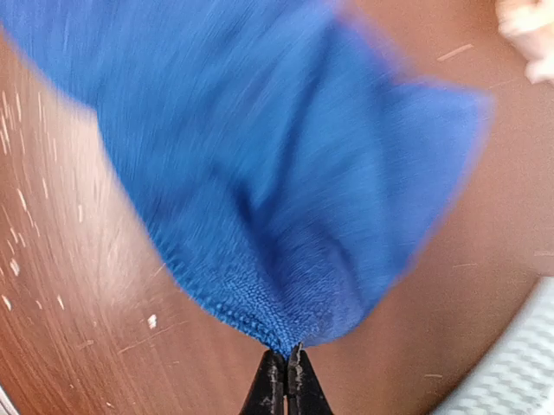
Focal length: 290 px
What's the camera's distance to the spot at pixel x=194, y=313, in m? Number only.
0.158
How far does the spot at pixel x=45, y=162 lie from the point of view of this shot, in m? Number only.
0.130
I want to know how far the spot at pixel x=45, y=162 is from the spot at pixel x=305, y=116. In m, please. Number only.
0.152
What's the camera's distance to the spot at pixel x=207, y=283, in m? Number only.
0.149
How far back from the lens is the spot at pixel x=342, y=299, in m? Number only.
0.170
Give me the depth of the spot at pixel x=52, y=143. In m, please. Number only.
0.129
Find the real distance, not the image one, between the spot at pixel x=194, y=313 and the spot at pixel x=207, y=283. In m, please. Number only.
0.026
